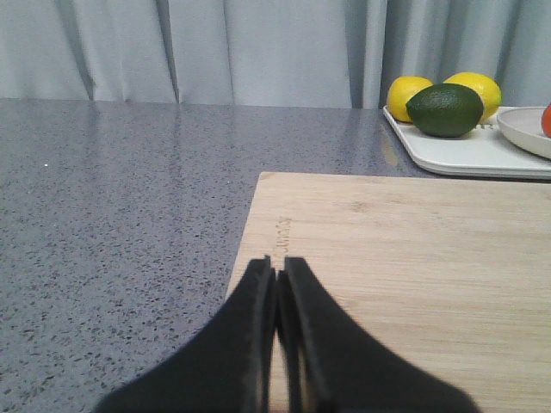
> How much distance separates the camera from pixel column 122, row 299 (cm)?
23.5 cm
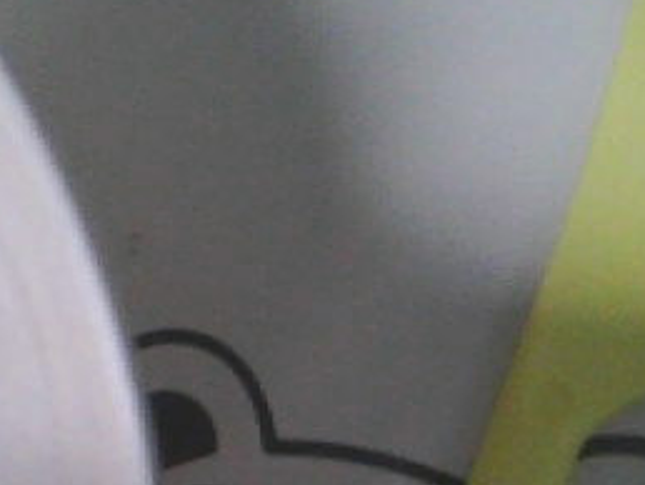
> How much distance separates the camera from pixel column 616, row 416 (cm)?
17.6 cm
